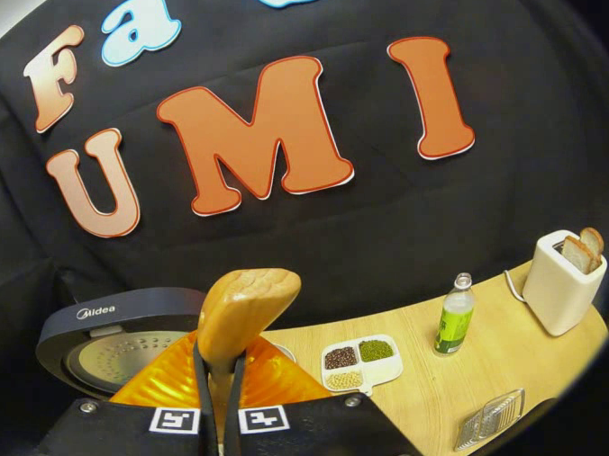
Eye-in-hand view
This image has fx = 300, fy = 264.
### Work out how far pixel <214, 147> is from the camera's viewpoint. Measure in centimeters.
53.6cm

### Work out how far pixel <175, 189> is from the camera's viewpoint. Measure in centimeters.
57.8cm

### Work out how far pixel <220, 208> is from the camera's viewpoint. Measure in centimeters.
59.2cm

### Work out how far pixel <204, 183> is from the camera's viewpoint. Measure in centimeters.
56.8cm

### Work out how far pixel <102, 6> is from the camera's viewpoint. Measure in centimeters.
39.2cm

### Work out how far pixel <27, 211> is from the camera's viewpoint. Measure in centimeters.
62.2cm

